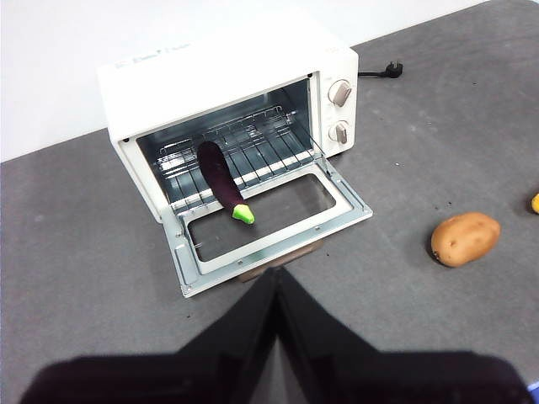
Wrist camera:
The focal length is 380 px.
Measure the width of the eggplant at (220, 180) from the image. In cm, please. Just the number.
3.4
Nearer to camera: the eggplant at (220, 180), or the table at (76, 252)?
eggplant
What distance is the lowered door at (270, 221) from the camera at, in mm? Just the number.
627
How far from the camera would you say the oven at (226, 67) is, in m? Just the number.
0.566
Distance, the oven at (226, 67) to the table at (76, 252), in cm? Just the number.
38.8
